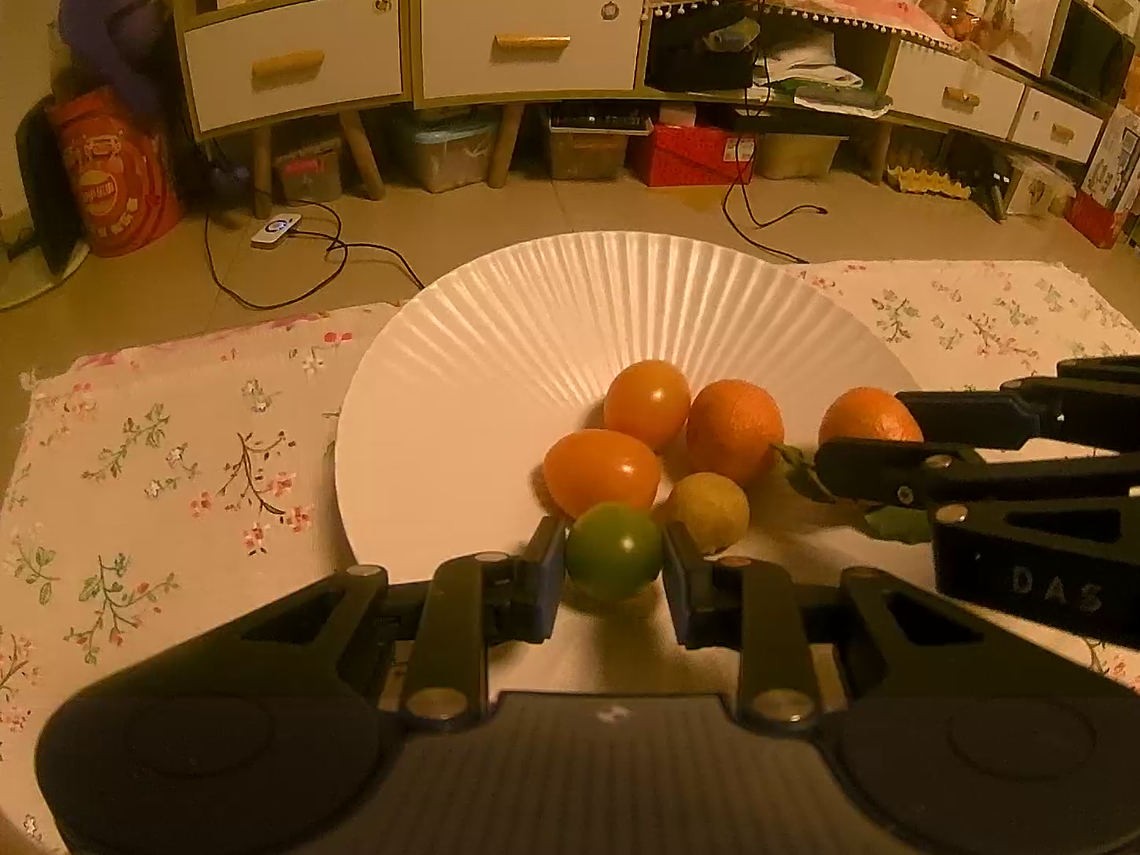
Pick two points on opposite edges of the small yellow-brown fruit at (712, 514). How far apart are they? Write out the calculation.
Real size ≈ 2.9 cm
Opposite edges: (674, 484), (743, 538)
Size in the image = √((743 - 674)² + (538 - 484)²) = 88 px
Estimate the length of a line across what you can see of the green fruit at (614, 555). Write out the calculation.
Real size ≈ 2.9 cm
Opposite edges: (614, 503), (614, 607)
Size in the image = 607 - 503 = 104 px
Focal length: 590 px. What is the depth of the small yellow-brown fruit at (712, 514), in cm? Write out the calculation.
Depth = focal length · real size / size in the image = 590 · 2.9 / 88 = 19.4 cm
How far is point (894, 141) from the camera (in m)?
1.215
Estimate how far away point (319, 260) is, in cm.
83.3
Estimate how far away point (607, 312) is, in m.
0.246
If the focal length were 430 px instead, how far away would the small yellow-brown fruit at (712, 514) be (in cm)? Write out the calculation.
Depth = focal length · real size / size in the image = 430 · 2.9 / 88 = 14.2 cm
